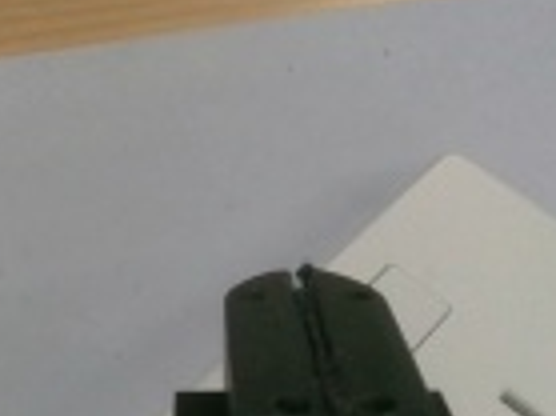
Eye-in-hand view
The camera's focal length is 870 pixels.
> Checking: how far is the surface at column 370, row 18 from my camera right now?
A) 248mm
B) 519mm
A) 248mm
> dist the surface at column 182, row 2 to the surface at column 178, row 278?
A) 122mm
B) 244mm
A) 122mm
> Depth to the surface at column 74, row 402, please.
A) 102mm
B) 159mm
B) 159mm
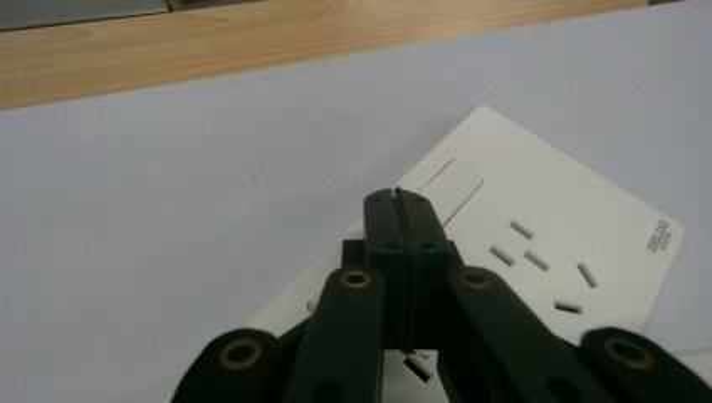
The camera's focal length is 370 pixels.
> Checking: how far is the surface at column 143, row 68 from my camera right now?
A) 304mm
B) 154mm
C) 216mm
C) 216mm
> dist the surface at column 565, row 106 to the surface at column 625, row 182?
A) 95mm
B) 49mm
B) 49mm
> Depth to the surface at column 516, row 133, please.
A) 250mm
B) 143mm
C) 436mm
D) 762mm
B) 143mm
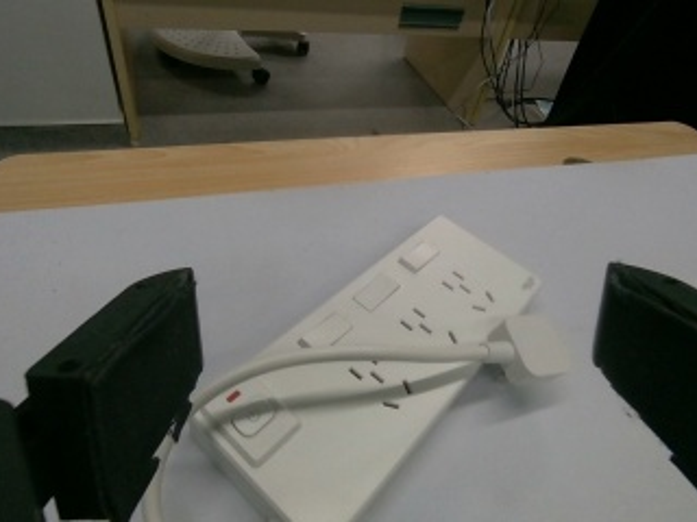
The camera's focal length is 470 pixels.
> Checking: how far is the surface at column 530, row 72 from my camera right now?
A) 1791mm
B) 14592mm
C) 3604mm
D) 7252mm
A) 1791mm
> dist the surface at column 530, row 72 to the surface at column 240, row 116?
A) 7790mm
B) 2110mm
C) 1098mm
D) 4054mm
C) 1098mm
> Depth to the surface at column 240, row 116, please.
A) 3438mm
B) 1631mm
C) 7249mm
B) 1631mm
